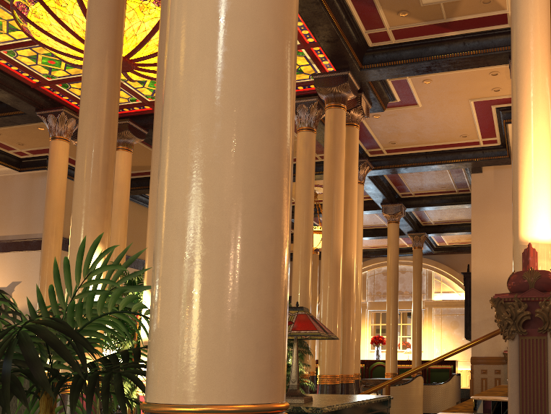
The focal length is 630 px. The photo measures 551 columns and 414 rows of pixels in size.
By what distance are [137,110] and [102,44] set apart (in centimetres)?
714

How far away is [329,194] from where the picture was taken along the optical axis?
10.4 m

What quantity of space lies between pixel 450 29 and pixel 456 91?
218cm

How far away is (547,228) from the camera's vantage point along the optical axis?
5225mm

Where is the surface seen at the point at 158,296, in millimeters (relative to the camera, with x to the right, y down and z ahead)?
(-279, 220, 1559)

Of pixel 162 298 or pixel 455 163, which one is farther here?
pixel 455 163

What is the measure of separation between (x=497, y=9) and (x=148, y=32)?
501 cm

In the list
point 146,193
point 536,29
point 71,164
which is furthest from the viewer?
point 146,193

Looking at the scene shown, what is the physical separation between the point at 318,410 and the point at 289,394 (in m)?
0.35

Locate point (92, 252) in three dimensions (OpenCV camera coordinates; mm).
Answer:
(-533, 139, 1931)

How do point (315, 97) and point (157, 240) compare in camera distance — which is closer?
point (157, 240)

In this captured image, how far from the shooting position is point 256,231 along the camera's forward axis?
155 centimetres

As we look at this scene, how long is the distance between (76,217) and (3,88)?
7192mm

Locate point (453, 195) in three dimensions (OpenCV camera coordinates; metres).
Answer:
(5.27, -0.37, 18.32)

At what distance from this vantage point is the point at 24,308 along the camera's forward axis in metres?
16.9

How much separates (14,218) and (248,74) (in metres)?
17.5

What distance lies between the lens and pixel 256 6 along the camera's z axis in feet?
5.53

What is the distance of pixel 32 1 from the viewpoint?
9.56m

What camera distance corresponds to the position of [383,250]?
87.5 ft

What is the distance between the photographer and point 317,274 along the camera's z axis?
2345 centimetres

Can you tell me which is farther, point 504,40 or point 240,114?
point 504,40

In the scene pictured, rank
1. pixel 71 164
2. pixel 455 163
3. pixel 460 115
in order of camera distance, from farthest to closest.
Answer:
pixel 71 164 → pixel 455 163 → pixel 460 115

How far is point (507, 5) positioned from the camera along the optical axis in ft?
30.0
